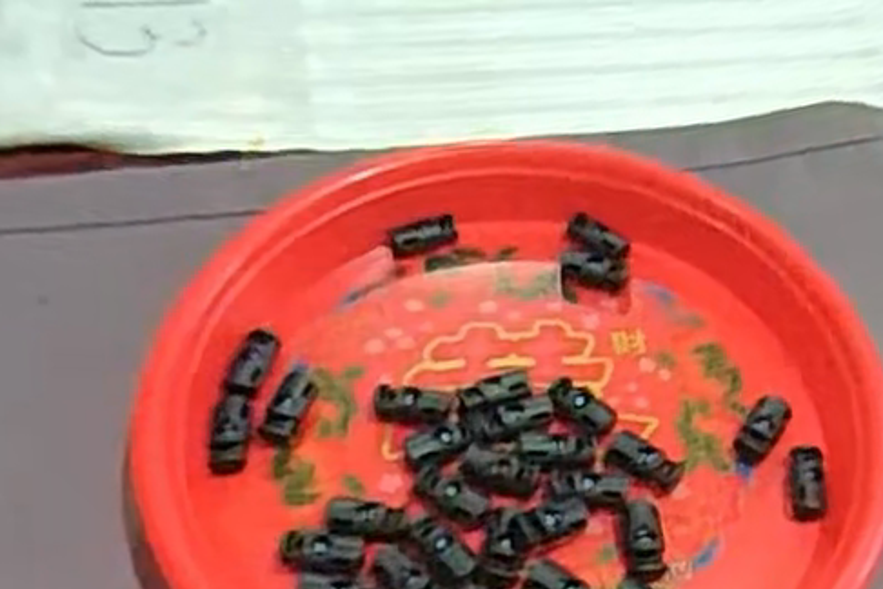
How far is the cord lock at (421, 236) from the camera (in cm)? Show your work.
Edge pixels: (386, 245), (456, 227)
True span ≈ 2.9 cm
Apparent span = √((456 − 386)² + (245 − 227)²) = 72 px
Focal length ≈ 1220 px
Distance = focal length × true span ÷ apparent span = 1220 × 2.9 ÷ 72 = 49.1 cm
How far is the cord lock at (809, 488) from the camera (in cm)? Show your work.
Edge pixels: (803, 446), (809, 522)
True span ≈ 2.7 cm
Apparent span = √((809 − 803)² + (522 − 446)²) = 76 px
Distance = focal length × true span ÷ apparent span = 1220 × 2.7 ÷ 76 = 43.3 cm
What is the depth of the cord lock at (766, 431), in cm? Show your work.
Edge pixels: (781, 397), (739, 464)
True span ≈ 2.9 cm
Apparent span = √((781 − 739)² + (464 − 397)²) = 79 px
Distance = focal length × true span ÷ apparent span = 1220 × 2.9 ÷ 79 = 44.8 cm
